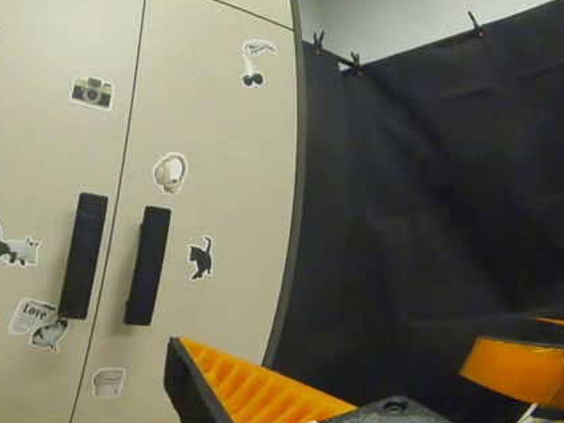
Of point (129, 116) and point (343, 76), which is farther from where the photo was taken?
point (343, 76)

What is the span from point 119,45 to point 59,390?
0.473 metres

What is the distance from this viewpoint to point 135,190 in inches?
17.83

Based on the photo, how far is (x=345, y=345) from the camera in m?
1.247

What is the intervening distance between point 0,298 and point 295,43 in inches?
22.67

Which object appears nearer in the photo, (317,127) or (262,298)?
(262,298)

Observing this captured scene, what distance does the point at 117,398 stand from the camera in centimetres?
45.4

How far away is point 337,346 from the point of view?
1.247 metres

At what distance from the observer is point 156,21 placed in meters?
0.476

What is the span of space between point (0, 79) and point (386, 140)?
1190 millimetres

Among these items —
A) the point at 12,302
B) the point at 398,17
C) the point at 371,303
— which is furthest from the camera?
the point at 398,17

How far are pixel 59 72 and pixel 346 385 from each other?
47.45 inches

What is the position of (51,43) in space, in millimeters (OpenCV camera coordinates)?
(-246, -215, 386)

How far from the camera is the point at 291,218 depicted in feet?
1.956

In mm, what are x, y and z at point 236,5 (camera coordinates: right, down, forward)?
(-43, -335, 564)

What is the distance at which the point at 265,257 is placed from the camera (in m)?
0.567

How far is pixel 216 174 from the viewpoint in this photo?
1.710 ft

